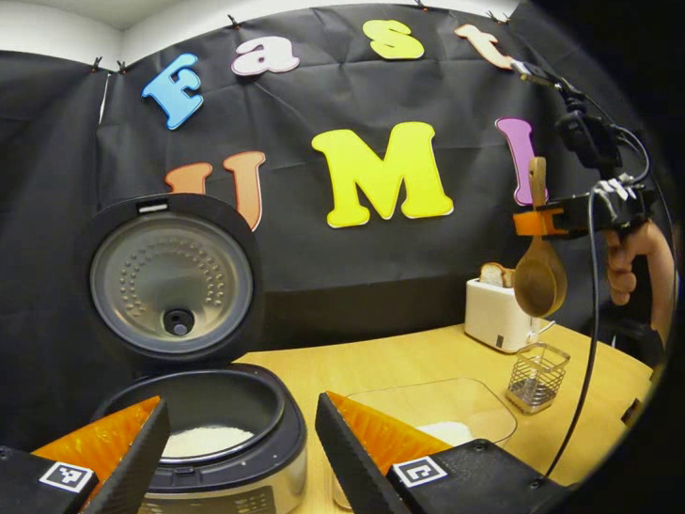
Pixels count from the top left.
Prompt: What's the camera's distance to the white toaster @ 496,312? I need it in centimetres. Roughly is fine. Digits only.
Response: 57

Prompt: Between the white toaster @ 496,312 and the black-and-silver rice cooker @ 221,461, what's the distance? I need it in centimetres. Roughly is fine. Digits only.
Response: 59

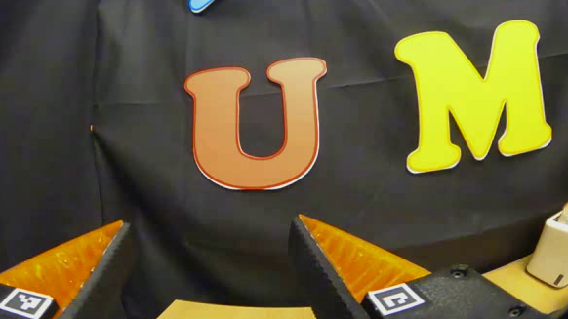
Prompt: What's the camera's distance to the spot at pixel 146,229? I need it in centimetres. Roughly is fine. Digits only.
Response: 68

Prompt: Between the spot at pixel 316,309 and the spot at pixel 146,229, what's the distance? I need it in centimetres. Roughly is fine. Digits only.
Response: 67

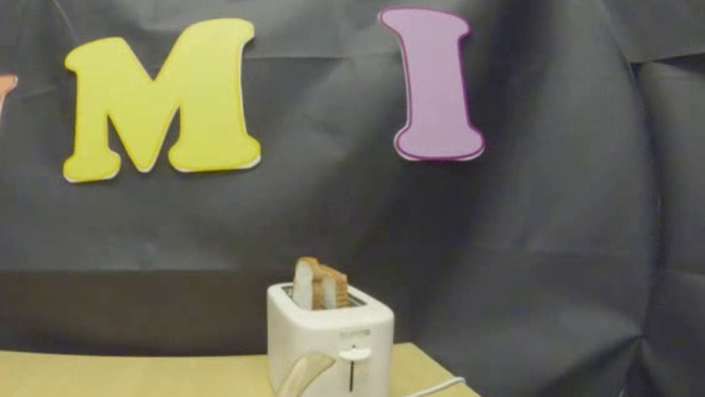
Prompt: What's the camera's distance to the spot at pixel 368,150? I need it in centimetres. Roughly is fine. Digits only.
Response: 64

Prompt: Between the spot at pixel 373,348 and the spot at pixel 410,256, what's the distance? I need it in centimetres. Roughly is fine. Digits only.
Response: 28

